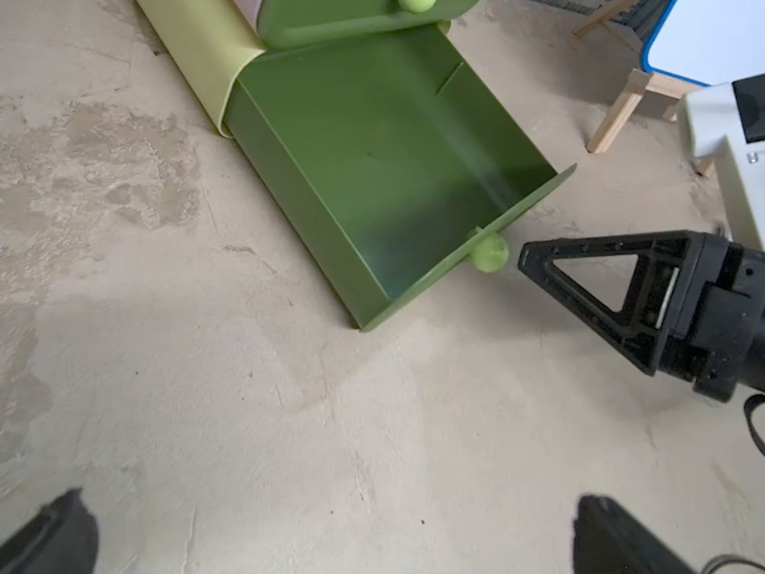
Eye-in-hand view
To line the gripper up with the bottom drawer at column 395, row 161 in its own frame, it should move 4.1 cm right and 3.6 cm down.
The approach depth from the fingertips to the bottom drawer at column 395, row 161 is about 29.4 cm.
